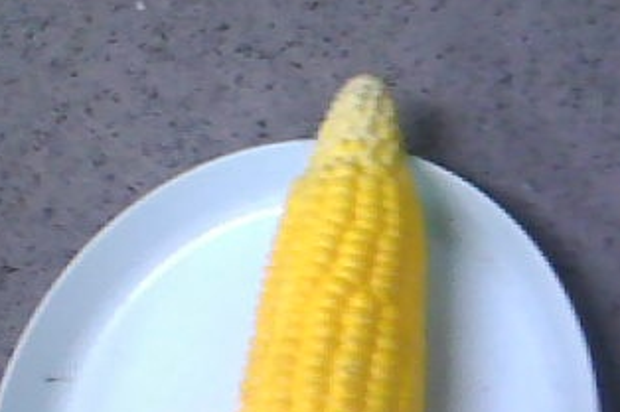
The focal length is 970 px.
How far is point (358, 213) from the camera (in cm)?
24.8
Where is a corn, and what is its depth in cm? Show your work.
Position in the image: (334, 377)
Endpoints: (247, 370), (422, 403)
Size in pixels = sqrt((422 - 247)**2 + (403 - 370)**2) = 178 px
Real size ~ 4.6 cm
Distance from the camera = focal length * real size / size in pixels = 970 * 4.6 / 178 = 25.1 cm
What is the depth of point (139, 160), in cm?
33.7
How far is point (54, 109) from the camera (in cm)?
35.8
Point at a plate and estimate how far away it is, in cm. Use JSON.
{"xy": [115, 407], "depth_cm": 30.6}
